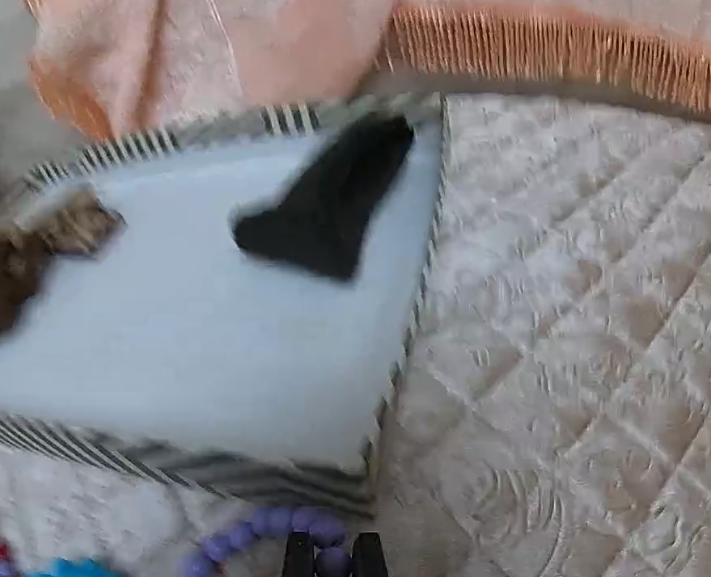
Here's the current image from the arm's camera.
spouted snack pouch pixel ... Can't see any spouted snack pouch.
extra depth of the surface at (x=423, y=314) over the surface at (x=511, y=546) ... 0.075 m.
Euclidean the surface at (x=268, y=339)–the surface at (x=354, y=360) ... 0.038 m.
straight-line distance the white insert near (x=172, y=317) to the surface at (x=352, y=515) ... 0.130 m.
